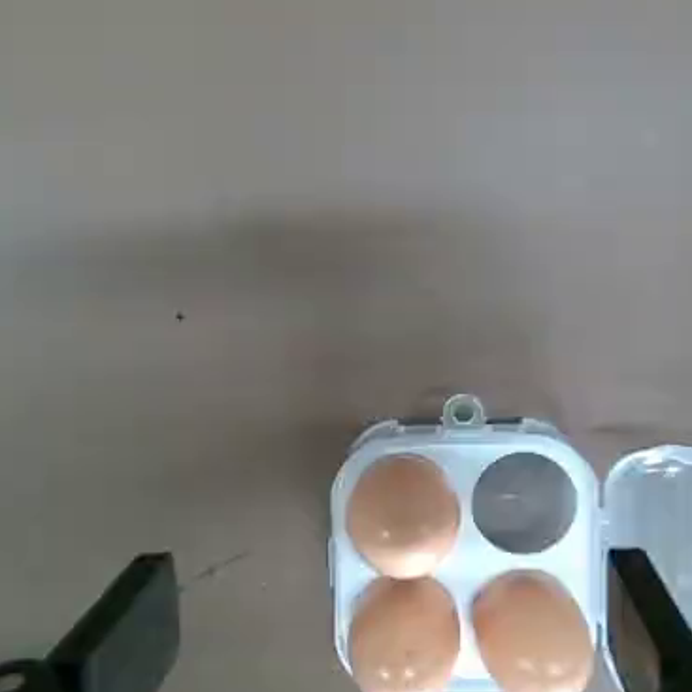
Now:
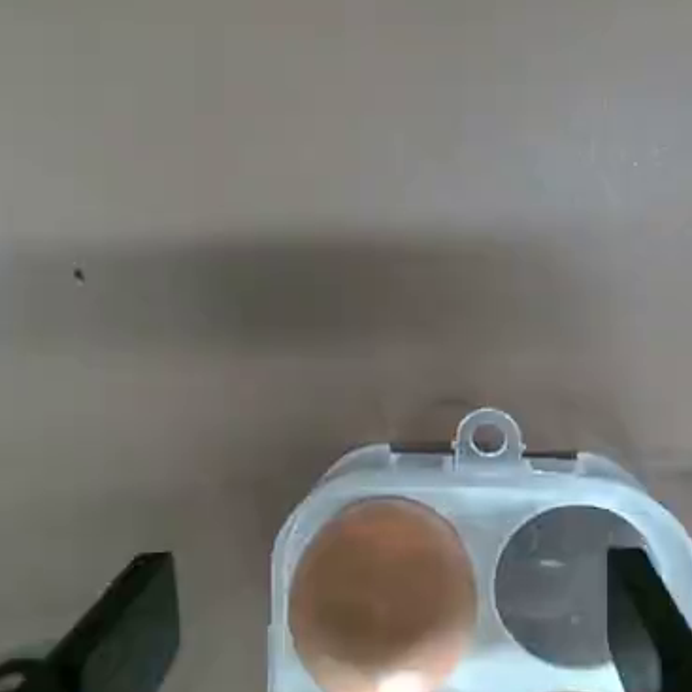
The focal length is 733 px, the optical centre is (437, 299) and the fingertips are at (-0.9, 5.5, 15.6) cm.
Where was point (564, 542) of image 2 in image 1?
[514, 476]
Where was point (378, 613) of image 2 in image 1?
[399, 525]
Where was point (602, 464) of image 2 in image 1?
[537, 425]
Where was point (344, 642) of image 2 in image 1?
[380, 543]
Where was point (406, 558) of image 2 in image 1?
[415, 491]
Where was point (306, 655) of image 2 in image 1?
[360, 549]
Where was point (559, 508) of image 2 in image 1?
[510, 454]
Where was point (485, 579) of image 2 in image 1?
[465, 502]
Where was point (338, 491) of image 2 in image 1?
[368, 452]
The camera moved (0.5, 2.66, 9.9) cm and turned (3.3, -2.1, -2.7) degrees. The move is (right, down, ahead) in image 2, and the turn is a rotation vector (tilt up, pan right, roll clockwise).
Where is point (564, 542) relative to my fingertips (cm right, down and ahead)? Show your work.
In image 1: (514, 476)
Lens distortion: small
With the camera's turn undone = (514, 476) rotated by (-3.3, 2.1, 2.7) degrees = (533, 526)
Parallax in x = 533 - 564 = -31 px
Pixels from centre = 533 - 437 = 96 px
Depth = (focal length * move right - pixels from centre * move ahead) / parallax = (733 * 0.5 - 96 * 9.9) / (-31) = (366.5 - 950.4) / (-31) = -583.9 / (-31) = 18.8 cm
Right of the camera = (x - centre x) * depth / focal length = (564 - 437) * 18.8 / 733 = 3.3 cm
Down from the camera = (y - centre y) * depth / focal length = (542 - 299) * 18.8 / 733 = 6.2 cm
From the fingertips = (right, down, depth) - fingertips = (3.3, 6.2, 18.8) - (-0.9, 5.5, 15.6) = (4.2, 0.7, 3.2) cm
Is that point where the fingertips would close? no
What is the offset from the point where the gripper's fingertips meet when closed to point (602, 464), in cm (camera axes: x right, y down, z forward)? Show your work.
In image 1: (537, 425)
Lens distortion: small
With the camera's turn undone = (537, 425) rotated by (-3.3, 2.1, 2.7) degrees = (559, 475)
Parallax in x = 559 - 602 = -43 px
Pixels from centre = 559 - 437 = 122 px
Depth = (focal length * move right - pixels from centre * move ahead) / parallax = (733 * 0.5 - 122 * 9.9) / (-43) = (366.5 - 1207.8) / (-43) = -841.3 / (-43) = 19.6 cm
Right of the camera = (x - centre x) * depth / focal length = (602 - 437) * 19.6 / 733 = 4.4 cm
Down from the camera = (y - centre y) * depth / focal length = (464 - 299) * 19.6 / 733 = 4.4 cm
From the fingertips = (right, down, depth) - fingertips = (4.4, 4.4, 19.6) - (-0.9, 5.5, 15.6) = (5.3, -1.1, 4.0) cm
Is that point where the fingertips would close? no
